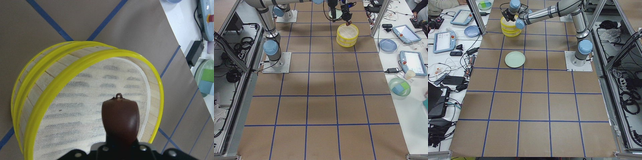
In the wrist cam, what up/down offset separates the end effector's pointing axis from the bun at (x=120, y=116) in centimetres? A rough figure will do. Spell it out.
up three centimetres
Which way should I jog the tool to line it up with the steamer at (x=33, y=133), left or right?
left
